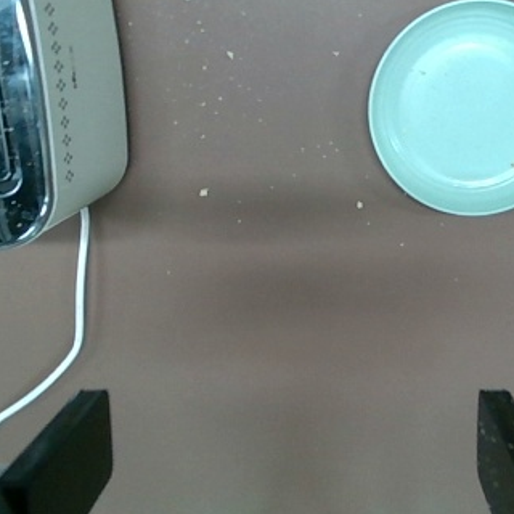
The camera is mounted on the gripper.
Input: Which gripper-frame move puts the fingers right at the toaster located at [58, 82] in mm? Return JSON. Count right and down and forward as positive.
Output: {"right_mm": -184, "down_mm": -97, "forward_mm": 279}
